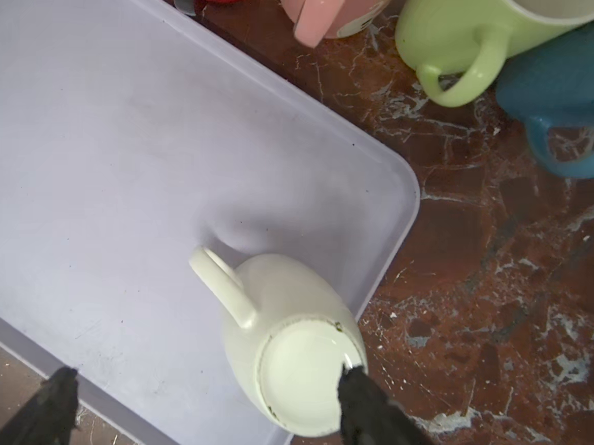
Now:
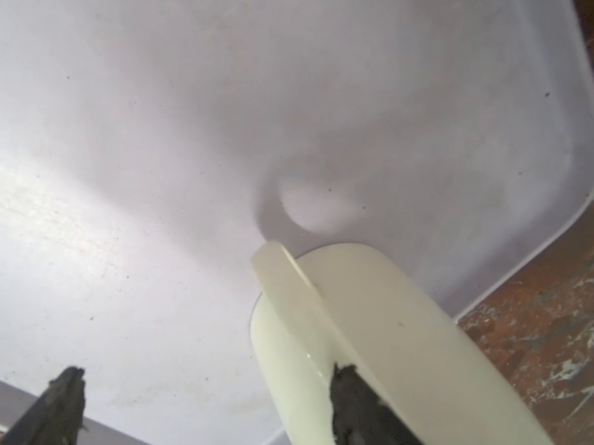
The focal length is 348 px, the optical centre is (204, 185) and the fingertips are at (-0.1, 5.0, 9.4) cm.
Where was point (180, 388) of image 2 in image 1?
[186, 382]
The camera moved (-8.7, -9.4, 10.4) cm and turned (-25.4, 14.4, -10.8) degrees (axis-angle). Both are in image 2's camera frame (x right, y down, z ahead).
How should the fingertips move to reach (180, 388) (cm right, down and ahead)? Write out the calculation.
Same point in image 1: (186, 382)
Lens distortion: small
Corrected for the turn = (186, 382) rotated by (25.4, -14.4, 10.8) degrees = (82, 201)
Disparity in y = 201 - 388 = -187 px
Pixels from centre = 201 - 185 = 16 px
Depth = (focal length × move down - pixels from centre × move ahead) / disparity = (348 × (-9.4) - 16 × 10.4) / (-187) = (-3271.2 - 166.4) / (-187) = -3437.6 / (-187) = 18.4 cm
Right of the camera ≈ -1.2 cm
Down from the camera ≈ 10.0 cm
Offset = (right, down, depth) - fingertips = (-1.2, 10.0, 18.4) - (-0.1, 5.0, 9.4) = (-1.1, 5.0, 9.0) cm
Would closing now pinch that exact spot? no
